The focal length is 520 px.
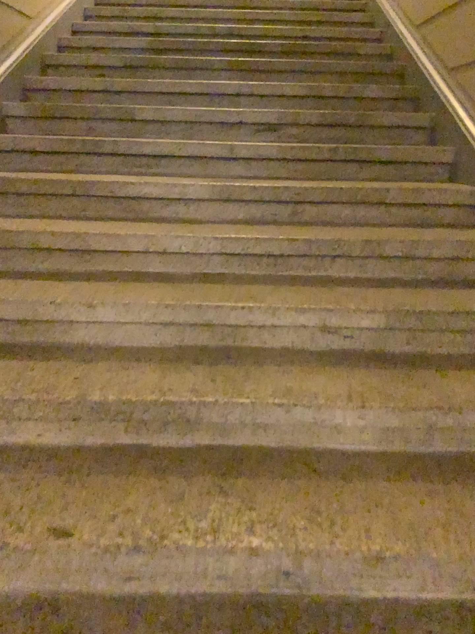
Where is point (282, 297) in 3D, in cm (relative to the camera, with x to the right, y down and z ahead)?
(14, -4, 164)

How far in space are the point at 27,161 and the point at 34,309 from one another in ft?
3.33

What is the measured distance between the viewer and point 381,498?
1219 millimetres

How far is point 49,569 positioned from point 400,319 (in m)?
1.16

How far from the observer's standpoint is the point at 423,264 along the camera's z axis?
1.86 metres

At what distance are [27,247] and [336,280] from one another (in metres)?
1.12

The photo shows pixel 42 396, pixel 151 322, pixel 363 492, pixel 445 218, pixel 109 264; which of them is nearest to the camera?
pixel 363 492

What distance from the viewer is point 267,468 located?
1312 millimetres

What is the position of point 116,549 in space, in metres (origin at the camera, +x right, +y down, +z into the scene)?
(-0.24, 0.49, 1.06)

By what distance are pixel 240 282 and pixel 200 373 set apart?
0.43m

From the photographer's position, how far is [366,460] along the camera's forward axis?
4.43ft

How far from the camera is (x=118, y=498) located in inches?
46.5

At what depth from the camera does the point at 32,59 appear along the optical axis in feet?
10.3

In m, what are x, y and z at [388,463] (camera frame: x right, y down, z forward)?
(0.39, 0.39, 1.35)

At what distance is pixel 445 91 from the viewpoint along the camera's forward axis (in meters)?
2.44

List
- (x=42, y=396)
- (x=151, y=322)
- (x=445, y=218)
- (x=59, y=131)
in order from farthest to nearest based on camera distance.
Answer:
(x=59, y=131)
(x=445, y=218)
(x=151, y=322)
(x=42, y=396)

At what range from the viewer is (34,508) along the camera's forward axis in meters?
1.15

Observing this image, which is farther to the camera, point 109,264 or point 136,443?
point 109,264

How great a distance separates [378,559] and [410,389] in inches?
19.9

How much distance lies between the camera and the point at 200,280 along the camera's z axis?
1.82 m

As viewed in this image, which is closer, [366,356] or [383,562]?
[383,562]

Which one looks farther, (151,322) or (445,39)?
(445,39)

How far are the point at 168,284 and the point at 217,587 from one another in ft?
3.13
